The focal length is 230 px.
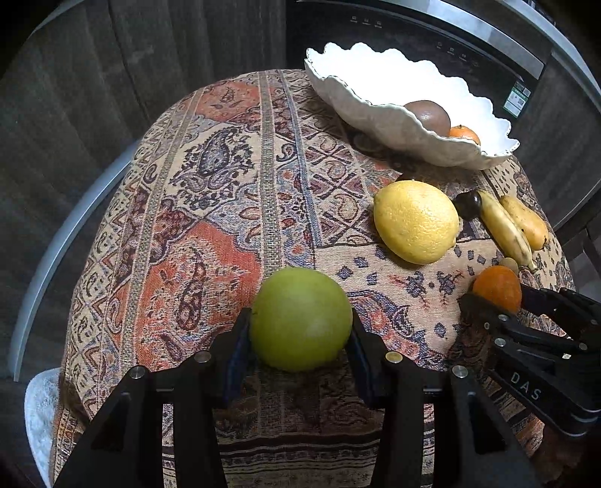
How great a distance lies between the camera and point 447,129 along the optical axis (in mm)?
178

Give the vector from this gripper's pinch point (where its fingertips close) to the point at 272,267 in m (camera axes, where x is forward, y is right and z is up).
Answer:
(0.023, -0.017, 0.027)

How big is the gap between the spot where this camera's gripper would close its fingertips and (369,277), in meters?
0.057

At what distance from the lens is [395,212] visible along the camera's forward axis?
5.19 inches

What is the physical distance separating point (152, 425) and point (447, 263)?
0.205 meters

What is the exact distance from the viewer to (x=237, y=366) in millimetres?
75

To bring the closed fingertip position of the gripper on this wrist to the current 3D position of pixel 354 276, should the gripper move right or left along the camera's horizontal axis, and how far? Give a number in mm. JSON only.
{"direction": "right", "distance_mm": 39}

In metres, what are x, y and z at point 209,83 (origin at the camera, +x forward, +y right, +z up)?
(0.368, -0.189, 0.367)

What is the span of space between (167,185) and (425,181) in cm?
25.0

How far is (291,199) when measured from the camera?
18.0 cm

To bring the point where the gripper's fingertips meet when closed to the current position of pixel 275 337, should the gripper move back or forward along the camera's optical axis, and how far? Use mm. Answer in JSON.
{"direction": "back", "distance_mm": 49}

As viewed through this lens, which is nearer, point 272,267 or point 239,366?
point 239,366

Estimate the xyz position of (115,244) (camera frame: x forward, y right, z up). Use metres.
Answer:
(0.157, -0.159, 0.009)

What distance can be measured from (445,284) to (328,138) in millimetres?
180

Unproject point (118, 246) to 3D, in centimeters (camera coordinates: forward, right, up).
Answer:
(15.6, -15.4, 0.7)

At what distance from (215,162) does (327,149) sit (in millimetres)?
110

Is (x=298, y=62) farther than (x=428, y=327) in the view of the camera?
Yes

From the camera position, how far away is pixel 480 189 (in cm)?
20.1

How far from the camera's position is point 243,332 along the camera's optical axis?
9.2cm

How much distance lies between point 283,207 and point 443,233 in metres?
0.116

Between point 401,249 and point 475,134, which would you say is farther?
point 475,134

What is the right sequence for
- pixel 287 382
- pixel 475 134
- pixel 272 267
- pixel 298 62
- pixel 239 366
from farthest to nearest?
1. pixel 298 62
2. pixel 475 134
3. pixel 272 267
4. pixel 287 382
5. pixel 239 366

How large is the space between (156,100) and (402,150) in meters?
0.409

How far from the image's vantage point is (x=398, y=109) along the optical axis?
0.449ft

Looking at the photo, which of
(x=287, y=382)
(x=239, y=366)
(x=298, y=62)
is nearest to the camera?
(x=239, y=366)

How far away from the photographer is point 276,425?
10.8 cm

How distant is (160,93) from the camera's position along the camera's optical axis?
0.286 metres
